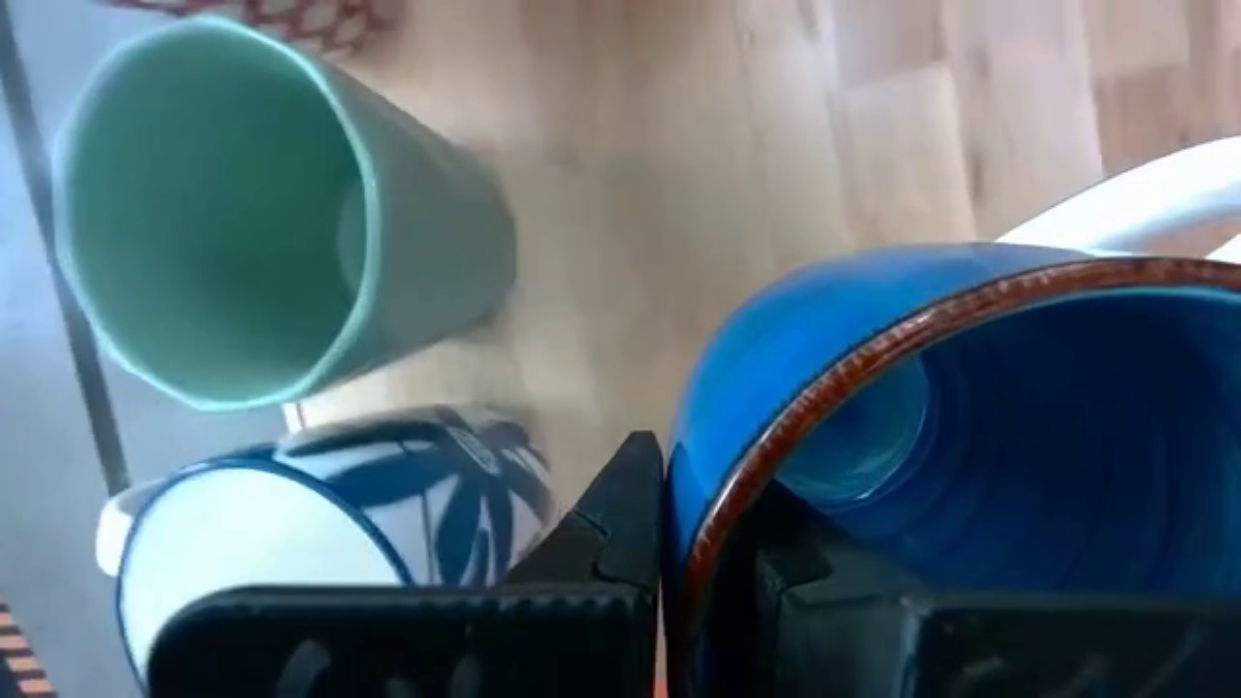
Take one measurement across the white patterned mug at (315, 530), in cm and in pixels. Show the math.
Physical span ≈ 12.4 cm
Endpoints: (119, 585), (545, 466)
Span in pixels = √((545 − 119)² + (585 − 466)²) = 442 px
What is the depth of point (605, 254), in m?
0.222
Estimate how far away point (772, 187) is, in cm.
25.0
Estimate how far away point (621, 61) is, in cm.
21.4
